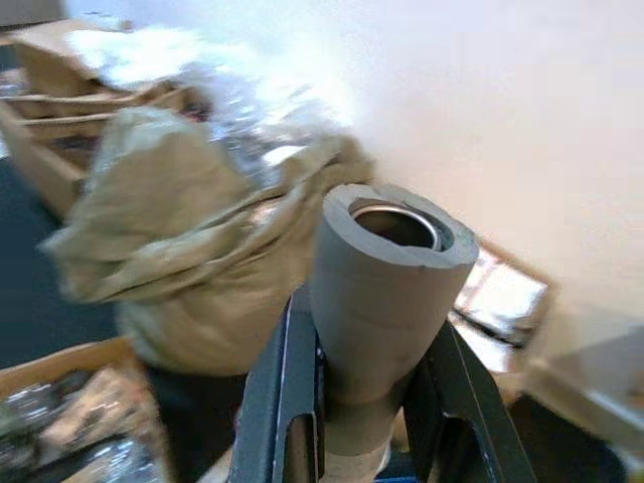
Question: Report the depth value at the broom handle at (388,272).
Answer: approx. 2in

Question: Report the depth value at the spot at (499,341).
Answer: approx. 29in

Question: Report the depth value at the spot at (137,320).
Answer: approx. 31in

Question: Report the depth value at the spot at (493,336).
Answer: approx. 29in

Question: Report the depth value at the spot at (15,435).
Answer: approx. 25in

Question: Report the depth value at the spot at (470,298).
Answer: approx. 31in

